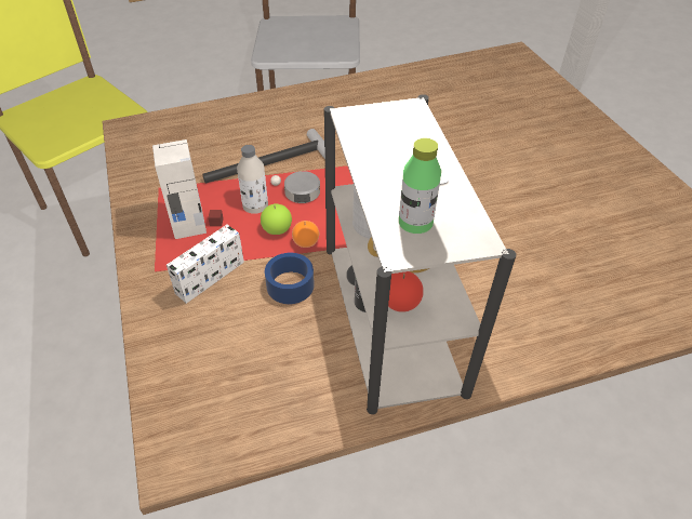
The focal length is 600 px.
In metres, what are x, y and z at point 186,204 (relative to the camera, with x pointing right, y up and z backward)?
(-0.342, 0.117, -1.260)

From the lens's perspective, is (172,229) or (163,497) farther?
(172,229)

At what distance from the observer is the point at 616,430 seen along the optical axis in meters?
1.811

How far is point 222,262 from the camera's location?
3.986ft

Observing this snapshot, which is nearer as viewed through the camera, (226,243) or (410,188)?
(410,188)

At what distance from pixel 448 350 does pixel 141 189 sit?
834mm

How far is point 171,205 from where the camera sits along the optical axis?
125.0cm

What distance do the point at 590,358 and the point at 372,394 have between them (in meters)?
0.426

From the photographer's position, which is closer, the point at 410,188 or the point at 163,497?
the point at 410,188

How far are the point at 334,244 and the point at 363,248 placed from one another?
0.231 metres

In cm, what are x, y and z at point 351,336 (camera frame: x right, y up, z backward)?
(1.1, -14.8, -114.7)

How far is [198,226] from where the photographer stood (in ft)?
4.306

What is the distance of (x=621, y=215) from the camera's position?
138.6cm

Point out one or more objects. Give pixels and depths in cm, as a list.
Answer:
- box (180, 188): 122.5 cm
- can (302, 187): 139.1 cm
- bottle (252, 181): 131.0 cm

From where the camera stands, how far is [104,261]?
2246 millimetres

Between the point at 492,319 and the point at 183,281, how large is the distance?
594 mm

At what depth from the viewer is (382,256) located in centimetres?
79.8

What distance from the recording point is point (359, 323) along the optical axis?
3.805 feet
